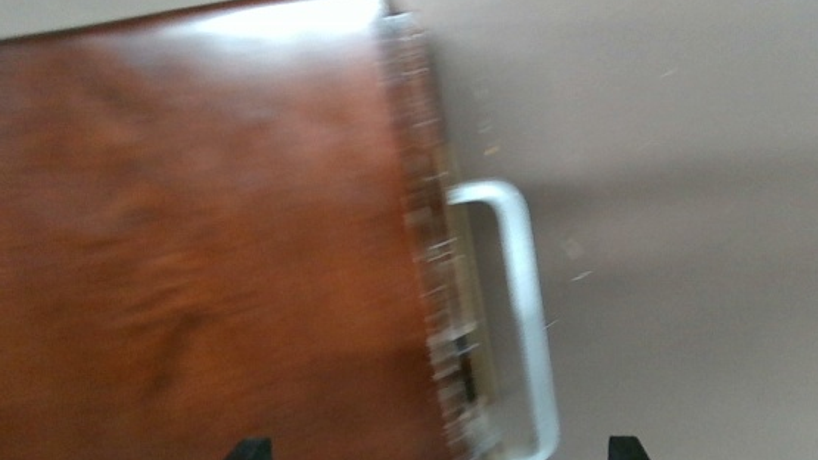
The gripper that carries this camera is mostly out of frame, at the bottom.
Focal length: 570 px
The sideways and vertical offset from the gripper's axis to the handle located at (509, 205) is 27mm to the right and 66mm up.
